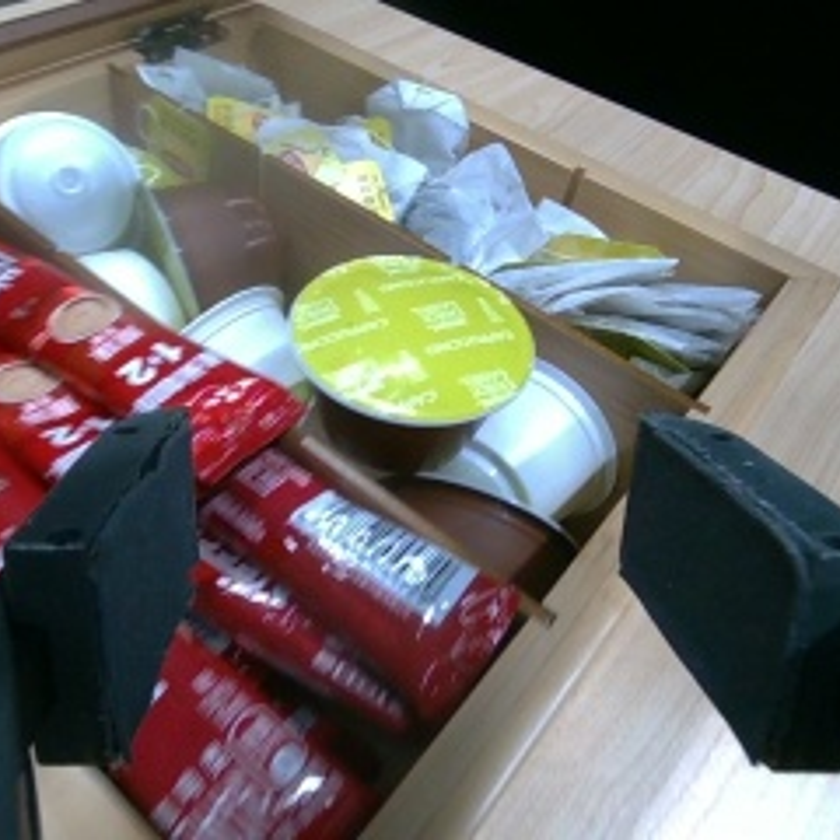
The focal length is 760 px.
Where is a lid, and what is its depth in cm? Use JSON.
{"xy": [414, 348], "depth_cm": 15.9}
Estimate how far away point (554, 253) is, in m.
0.211
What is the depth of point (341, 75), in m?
0.272
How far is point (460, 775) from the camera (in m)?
0.114
